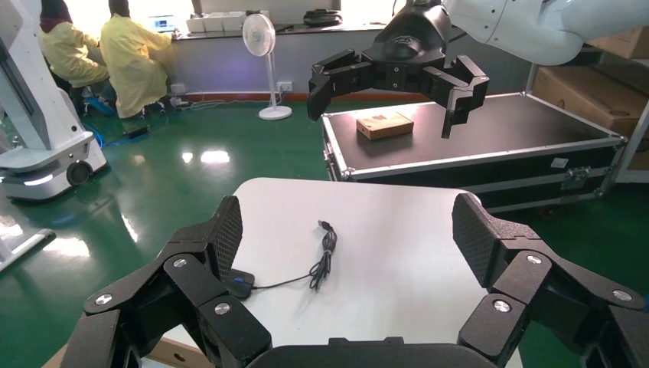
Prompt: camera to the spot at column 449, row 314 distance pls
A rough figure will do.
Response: 0.5 m

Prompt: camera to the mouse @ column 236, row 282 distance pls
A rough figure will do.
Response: 0.6 m

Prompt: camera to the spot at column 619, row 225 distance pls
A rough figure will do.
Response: 1.7 m

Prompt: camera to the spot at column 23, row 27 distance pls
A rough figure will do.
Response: 1.9 m

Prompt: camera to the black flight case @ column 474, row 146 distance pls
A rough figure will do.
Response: 1.5 m

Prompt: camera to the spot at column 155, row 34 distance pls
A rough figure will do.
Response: 3.1 m

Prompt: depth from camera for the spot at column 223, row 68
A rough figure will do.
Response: 3.4 m

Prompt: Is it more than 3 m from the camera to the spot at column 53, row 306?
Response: no

